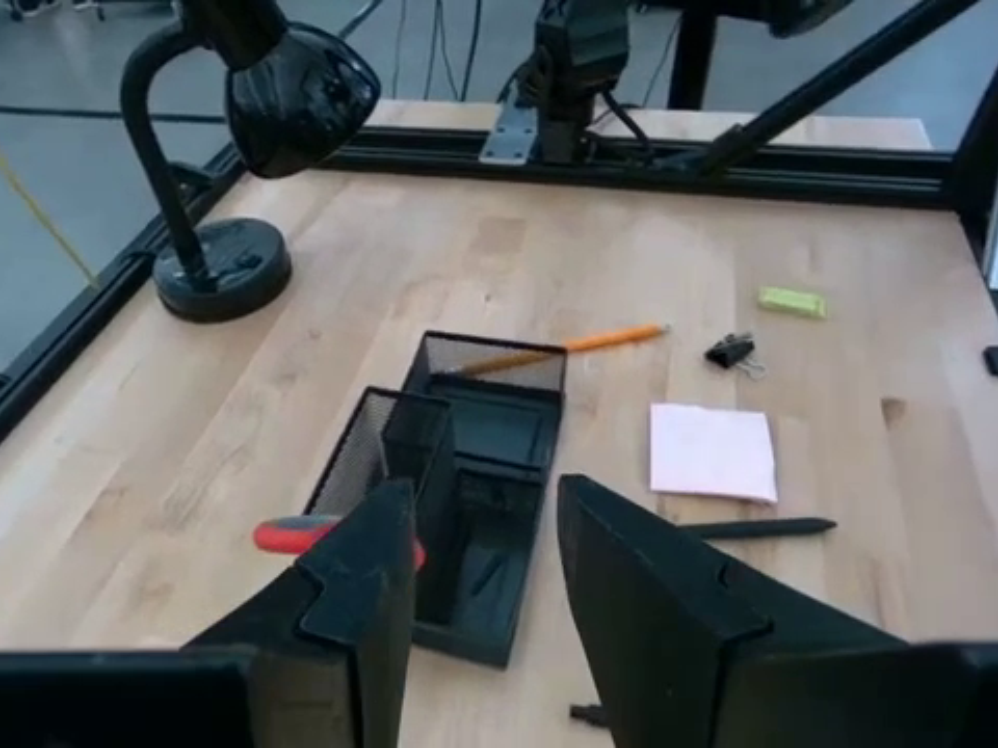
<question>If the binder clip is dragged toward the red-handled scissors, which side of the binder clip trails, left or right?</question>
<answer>right</answer>
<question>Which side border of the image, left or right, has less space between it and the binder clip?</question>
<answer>right</answer>
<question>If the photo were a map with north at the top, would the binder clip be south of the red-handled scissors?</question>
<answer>no</answer>
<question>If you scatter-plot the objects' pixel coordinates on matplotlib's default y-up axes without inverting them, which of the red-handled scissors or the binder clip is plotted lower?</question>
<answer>the binder clip</answer>
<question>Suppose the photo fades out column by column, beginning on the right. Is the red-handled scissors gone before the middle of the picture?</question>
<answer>no</answer>
